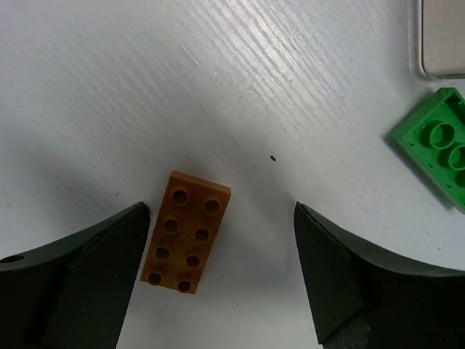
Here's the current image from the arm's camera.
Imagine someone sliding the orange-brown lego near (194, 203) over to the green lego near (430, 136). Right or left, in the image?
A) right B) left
A) right
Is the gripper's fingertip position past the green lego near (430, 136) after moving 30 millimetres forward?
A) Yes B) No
A) Yes
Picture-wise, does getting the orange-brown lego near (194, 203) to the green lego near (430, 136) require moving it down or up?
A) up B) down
A) up
